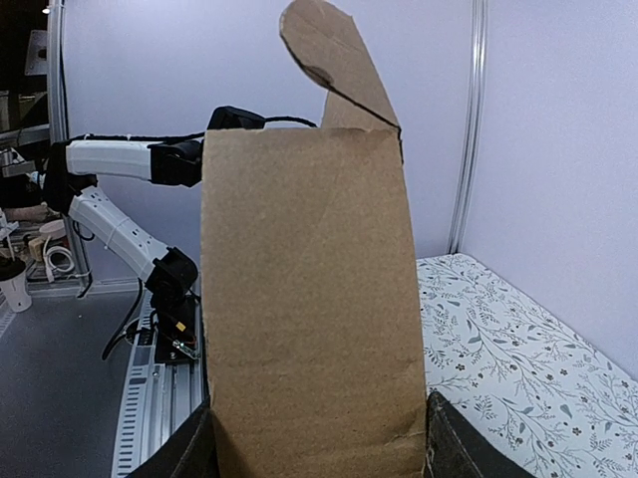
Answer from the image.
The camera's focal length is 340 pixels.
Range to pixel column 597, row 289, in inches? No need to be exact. 21 inches from the camera.
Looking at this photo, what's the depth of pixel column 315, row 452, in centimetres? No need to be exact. That's 8 centimetres.
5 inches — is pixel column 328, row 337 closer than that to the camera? yes
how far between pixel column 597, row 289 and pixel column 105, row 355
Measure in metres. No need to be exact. Around 0.96 metres.
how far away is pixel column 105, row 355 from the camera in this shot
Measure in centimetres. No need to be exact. Depth: 49 centimetres.
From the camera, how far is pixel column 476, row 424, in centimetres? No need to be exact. About 8 centimetres.
